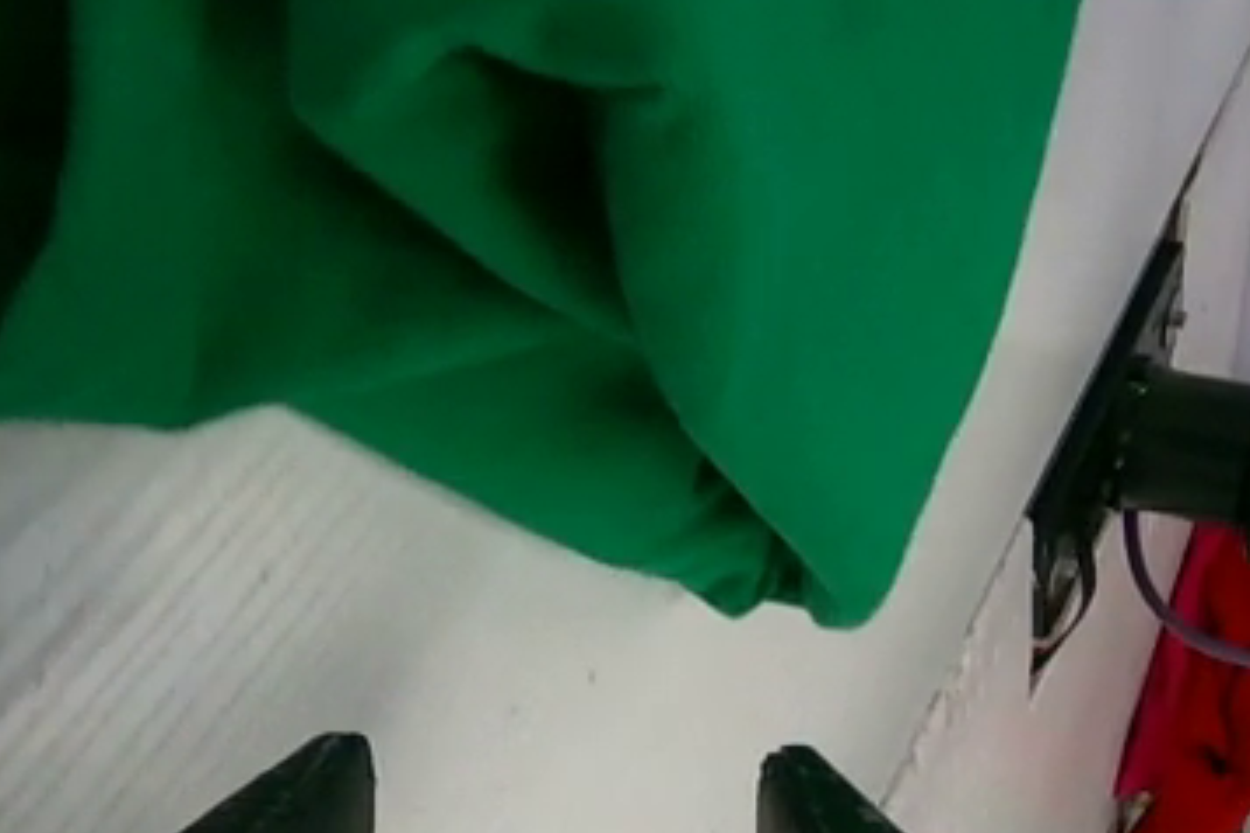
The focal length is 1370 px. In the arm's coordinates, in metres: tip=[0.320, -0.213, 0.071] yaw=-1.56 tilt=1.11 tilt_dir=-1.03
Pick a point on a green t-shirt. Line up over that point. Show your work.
Green t-shirt: pixel (246, 50)
Where the gripper would land: (232, 671)
Gap right in the picture ≈ -0.001 m
Gap up in the picture ≈ 0.073 m
Picture right, in the arm's axes = (cos(yaw), sin(yaw)) = (cos(-1.56), sin(-1.56)) = (0.011, -1.000)
Picture up, in the arm's axes = (-sin(yaw), cos(yaw)) = (1.000, 0.011)
Move = gap right * picture right + gap up * picture up = -0.001 * (0.011, -1.000) + 0.073 * (1.000, 0.011) = (0.073, 0.002) m
Goal = tip + move = (0.320, -0.213) + (0.073, 0.002) = (0.393, -0.211) m
Distance to move = sqrt(0.073^2 + 0.002^2) = 0.073 m
Already lined up (within 0.02 m)? 0.073 >= 0.02, so no
